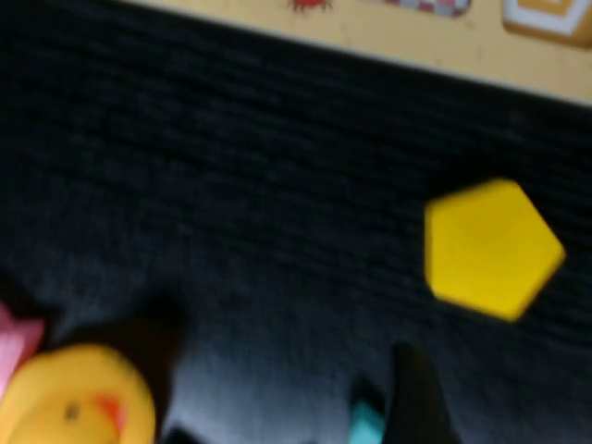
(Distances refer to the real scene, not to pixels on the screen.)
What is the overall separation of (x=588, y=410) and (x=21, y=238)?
180 mm

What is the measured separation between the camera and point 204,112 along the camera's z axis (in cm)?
16.4

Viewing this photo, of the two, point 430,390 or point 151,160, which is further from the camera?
point 151,160

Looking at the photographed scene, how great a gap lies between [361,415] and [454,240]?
0.197ft

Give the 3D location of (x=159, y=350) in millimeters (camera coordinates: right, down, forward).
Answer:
(-41, 38, 177)

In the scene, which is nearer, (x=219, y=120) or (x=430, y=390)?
(x=430, y=390)

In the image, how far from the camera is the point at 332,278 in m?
0.169

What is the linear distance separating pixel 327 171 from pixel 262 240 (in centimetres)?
2.9

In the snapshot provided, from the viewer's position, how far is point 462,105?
15.7 centimetres

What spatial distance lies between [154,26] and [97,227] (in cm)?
6.2

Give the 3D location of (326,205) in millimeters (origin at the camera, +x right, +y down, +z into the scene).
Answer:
(11, -7, 166)

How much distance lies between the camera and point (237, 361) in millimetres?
175

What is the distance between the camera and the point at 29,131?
0.558 feet

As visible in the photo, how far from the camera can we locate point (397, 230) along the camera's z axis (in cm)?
16.5

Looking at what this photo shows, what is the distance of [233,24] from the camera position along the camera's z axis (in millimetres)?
157

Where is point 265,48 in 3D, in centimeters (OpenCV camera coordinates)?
(-0.6, -5.1, 15.8)

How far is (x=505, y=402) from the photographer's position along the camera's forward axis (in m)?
0.170

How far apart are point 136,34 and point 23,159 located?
5.2 centimetres

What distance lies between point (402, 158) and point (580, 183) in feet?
0.164

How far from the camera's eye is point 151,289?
17.4 cm
